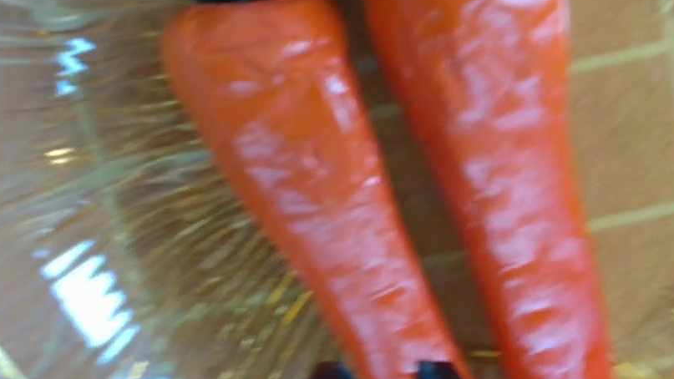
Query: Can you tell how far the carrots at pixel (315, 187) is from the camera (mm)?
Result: 154 mm
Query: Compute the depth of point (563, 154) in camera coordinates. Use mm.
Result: 159 mm
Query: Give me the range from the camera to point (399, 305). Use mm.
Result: 162 mm
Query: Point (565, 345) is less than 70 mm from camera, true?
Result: no
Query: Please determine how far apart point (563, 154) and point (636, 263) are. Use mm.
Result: 52 mm
